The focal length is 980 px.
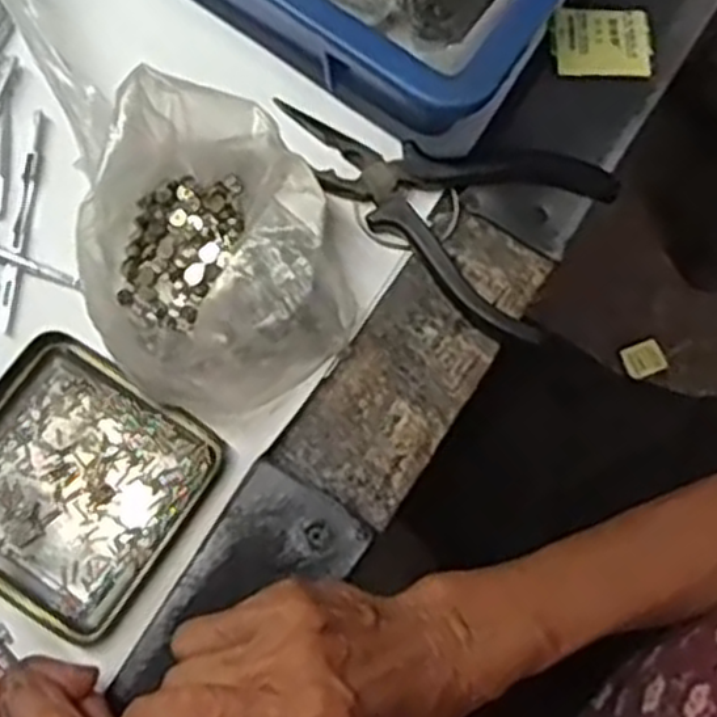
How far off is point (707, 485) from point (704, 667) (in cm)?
7.7

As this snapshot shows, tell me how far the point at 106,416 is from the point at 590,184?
0.230m

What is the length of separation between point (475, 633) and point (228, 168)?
21.8cm

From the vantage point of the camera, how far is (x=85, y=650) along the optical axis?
37.4 centimetres

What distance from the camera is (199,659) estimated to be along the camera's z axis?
1.107ft

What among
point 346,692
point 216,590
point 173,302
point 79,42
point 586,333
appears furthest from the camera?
point 586,333

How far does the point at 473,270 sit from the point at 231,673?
20.0 cm

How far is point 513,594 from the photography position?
0.379m

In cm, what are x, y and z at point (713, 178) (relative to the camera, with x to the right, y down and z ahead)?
(42.7, -21.6, 118.5)

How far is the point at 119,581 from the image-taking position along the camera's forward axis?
38.7cm

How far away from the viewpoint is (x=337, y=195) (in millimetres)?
431

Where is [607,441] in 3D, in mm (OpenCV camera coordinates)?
(120, 40, 479)

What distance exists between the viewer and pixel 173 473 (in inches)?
15.80

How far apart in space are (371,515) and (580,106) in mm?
208

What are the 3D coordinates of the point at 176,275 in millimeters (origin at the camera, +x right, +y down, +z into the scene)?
(-79, -36, 421)

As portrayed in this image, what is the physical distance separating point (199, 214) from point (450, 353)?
0.125m

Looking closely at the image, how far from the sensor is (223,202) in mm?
423

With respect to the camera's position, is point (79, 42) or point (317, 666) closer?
point (317, 666)

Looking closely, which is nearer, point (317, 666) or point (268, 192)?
point (317, 666)

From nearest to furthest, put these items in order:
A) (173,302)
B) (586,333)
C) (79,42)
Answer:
(173,302) < (79,42) < (586,333)

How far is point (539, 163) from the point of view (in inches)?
16.82

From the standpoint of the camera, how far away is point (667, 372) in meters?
1.131

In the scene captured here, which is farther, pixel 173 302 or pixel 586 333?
pixel 586 333
